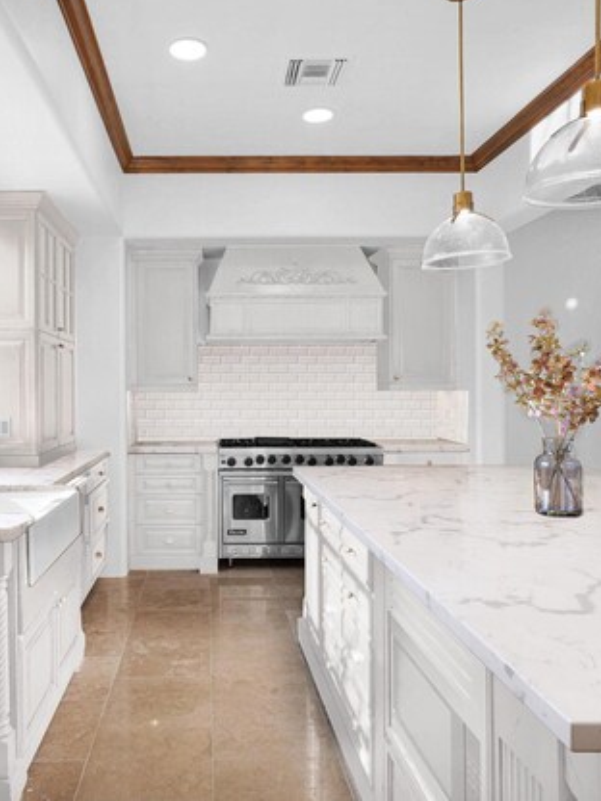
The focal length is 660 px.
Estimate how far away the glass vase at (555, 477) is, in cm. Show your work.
Edges: (557, 436), (559, 516)
True span ~ 24.4 cm
Span in pixels = sqrt((559 - 557)**2 + (516 - 436)**2) = 80 px
Depth = focal length * true span / span in pixels = 660 * 24.4 / 80 = 201.3 cm
